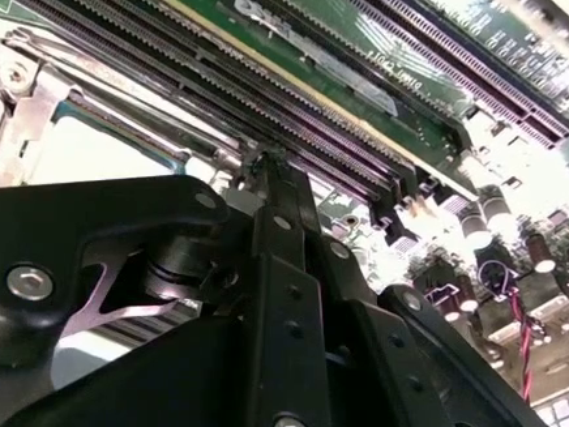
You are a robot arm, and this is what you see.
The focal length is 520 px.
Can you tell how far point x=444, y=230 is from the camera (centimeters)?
Roughly 18.4 centimeters
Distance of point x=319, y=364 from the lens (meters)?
Roughly 0.079 meters
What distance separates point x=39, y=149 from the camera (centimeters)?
Roughly 15.6 centimeters
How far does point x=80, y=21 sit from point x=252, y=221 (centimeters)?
Roughly 7.1 centimeters
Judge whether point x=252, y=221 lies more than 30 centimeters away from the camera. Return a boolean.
False
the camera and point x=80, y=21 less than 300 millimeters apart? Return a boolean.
True
